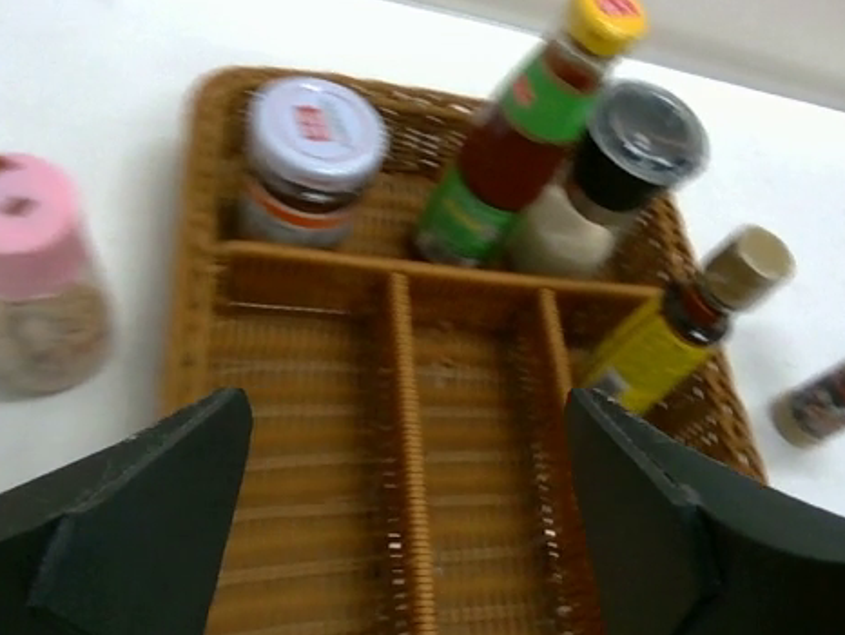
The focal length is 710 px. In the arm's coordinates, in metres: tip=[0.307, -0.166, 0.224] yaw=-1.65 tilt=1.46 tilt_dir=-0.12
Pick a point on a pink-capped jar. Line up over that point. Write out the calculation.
Pink-capped jar: at (8, 207)
Spot straight below the gripper: (266, 598)
Offset right in the image ≈ -0.122 m
Offset up in the image ≈ 0.108 m
Image right, in the arm's axes = (cos(yaw), sin(yaw)) = (cos(-1.65), sin(-1.65)) = (-0.079, -0.997)
Image up, in the arm's axes = (-sin(yaw), cos(yaw)) = (0.997, -0.079)
Move = offset right * image right + offset up * image up = -0.122 * (-0.079, -0.997) + 0.108 * (0.997, -0.079) = (0.117, 0.113) m
Goal = tip + move = (0.307, -0.166) + (0.117, 0.113) = (0.424, -0.053) m
Distance to move = sqrt(0.117^2 + 0.113^2) = 0.163 m
Lined up to begin with (within 0.02 m)? 0.163 >= 0.02, so no
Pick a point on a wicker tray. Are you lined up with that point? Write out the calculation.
Wicker tray: at (407, 605)
Spot straight below the gripper: (266, 598)
Offset right in the image ≈ 0.054 m
Offset up in the image ≈ -0.006 m
Image right, in the arm's axes = (cos(yaw), sin(yaw)) = (cos(-1.65), sin(-1.65)) = (-0.079, -0.997)
Image up, in the arm's axes = (-sin(yaw), cos(yaw)) = (0.997, -0.079)
Move = offset right * image right + offset up * image up = 0.054 * (-0.079, -0.997) + (-0.006) * (0.997, -0.079) = (-0.010, -0.053) m
Goal = tip + move = (0.307, -0.166) + (-0.010, -0.053) = (0.297, -0.219) m
Distance to move = sqrt((-0.010)^2 + (-0.053)^2) = 0.054 m
Lined up (within 0.02 m)? 0.054 >= 0.02, so no
